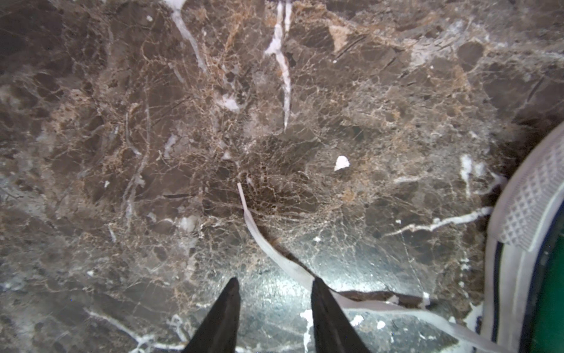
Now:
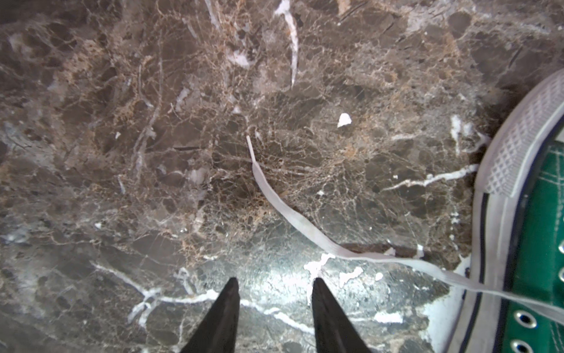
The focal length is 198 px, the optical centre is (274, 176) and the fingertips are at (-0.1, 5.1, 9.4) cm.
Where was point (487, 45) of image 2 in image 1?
[502, 77]
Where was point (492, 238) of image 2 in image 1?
[507, 292]
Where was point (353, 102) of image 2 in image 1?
[351, 144]
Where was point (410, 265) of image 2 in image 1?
[415, 315]
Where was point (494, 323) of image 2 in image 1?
out of view
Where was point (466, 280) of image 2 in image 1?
[477, 337]
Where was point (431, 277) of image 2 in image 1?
[438, 328]
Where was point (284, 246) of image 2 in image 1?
[279, 294]
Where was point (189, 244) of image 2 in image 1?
[181, 292]
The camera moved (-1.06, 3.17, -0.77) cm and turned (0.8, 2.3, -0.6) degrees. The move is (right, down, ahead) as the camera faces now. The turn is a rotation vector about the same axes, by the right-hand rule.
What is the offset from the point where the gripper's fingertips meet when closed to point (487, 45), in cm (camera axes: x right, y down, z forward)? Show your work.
In image 1: (502, 77)
Lens distortion: small, but non-square pixels can throw off triangulation
Estimated depth ≈ 14.2 cm
Right of the camera ≈ 15.4 cm
Down from the camera ≈ -8.8 cm
From the fingertips = (right, down, depth) - fingertips = (15.4, -8.8, 14.2) - (-0.1, 5.1, 9.4) = (15.5, -13.9, 4.8) cm
Between the fingers? no
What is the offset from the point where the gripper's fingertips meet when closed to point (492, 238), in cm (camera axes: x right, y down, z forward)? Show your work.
In image 1: (507, 292)
Lens distortion: small
Corrected for the turn = (507, 292) rotated by (-0.8, -2.3, 0.6) degrees = (489, 293)
Shift in y = 293 - 238 = 55 px
Pixels from centre = 293 - 176 = 117 px
Depth = (focal length * move down - pixels from centre * move ahead) / shift = (198 * 3.17 - 117 * (-0.77)) / 55 = (627.66 - (-90.09)) / 55 = 717.75 / 55 = 13.1 cm
Right of the camera ≈ 14.6 cm
Down from the camera ≈ 3.8 cm
From the fingertips = (right, down, depth) - fingertips = (14.6, 3.8, 13.1) - (-0.1, 5.1, 9.4) = (14.7, -1.3, 3.7) cm
Between the fingers? no
